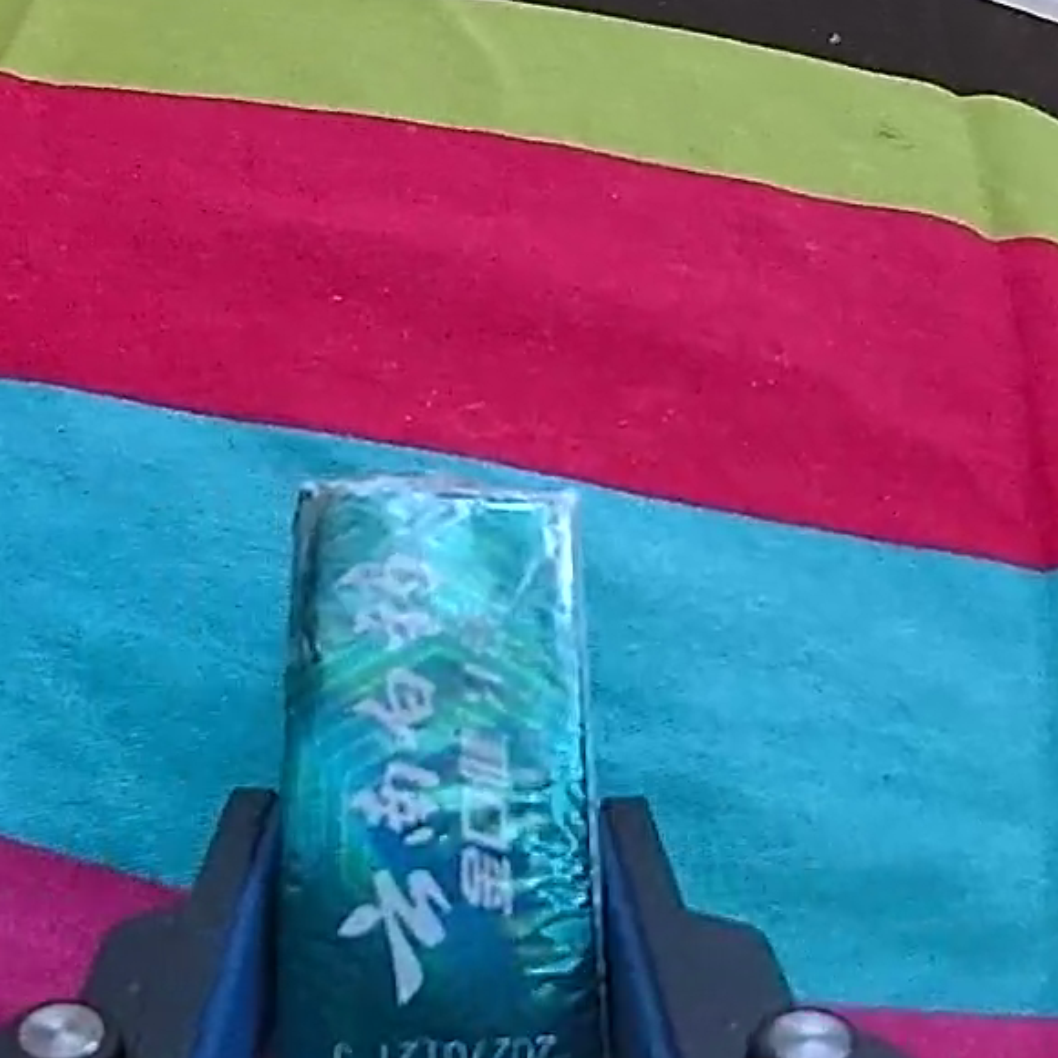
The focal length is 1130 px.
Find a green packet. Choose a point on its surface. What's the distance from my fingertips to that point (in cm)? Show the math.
Where the fingertips would meet: pixel (451, 841), depth ~ 12.9 cm
Green packet: pixel (436, 812), depth ~ 10.2 cm
Ahead = object depth - fingertip depth = 10.2 - 12.9 = -2.7 cm
Right of the fingertips ~ -0.2 cm
Down from the fingertips ~ -1.0 cm
Distance = sqrt(ahead**2 + right**2 + down**2) = sqrt((-2.7)**2 + (-0.2)**2 + (-1.0)**2) = 2.9 cm
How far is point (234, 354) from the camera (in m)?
0.161
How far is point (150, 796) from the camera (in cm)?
12.9
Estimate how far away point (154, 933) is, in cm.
9.2
